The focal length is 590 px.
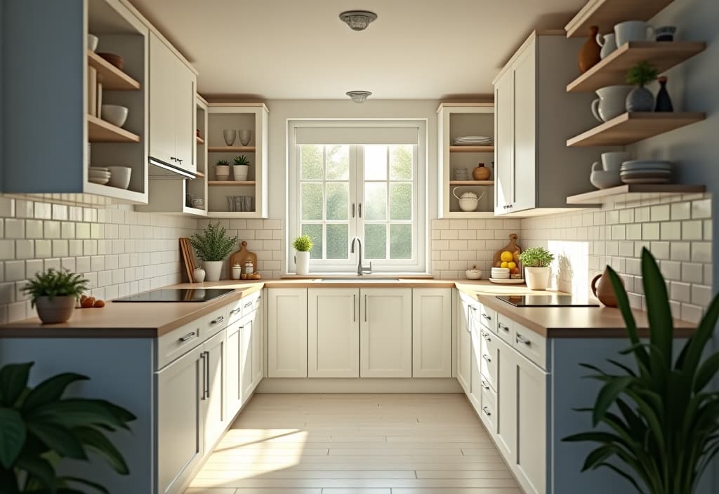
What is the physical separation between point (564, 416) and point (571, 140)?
145 cm

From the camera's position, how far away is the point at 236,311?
399 cm

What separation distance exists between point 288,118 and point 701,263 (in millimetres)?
3879

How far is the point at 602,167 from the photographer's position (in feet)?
10.8

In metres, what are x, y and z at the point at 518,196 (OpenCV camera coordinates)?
(1.04, -0.33, 3.83)

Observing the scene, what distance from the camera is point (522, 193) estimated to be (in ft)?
12.2

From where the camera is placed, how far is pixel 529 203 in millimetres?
3580

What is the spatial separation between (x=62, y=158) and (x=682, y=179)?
2.67m

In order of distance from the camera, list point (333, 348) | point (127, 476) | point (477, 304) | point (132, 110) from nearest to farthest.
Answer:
point (127, 476)
point (132, 110)
point (477, 304)
point (333, 348)

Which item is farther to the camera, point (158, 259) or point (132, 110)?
point (158, 259)

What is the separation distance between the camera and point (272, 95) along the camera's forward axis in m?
5.23

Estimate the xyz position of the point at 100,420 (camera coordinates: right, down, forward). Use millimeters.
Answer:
(-834, 560, 1889)

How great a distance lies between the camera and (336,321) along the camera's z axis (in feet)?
16.0

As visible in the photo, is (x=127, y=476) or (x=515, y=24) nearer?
(x=127, y=476)

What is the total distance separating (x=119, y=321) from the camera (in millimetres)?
2553

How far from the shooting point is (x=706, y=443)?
2047mm

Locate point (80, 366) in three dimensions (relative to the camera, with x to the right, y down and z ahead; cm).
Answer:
(-113, 48, 237)

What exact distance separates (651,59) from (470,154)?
2.89 m

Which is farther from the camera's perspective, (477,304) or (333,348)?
(333,348)

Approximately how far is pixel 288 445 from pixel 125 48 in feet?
8.30

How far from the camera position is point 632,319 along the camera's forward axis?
214cm

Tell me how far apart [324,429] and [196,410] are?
125cm

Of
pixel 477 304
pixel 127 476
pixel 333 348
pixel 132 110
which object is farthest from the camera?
pixel 333 348
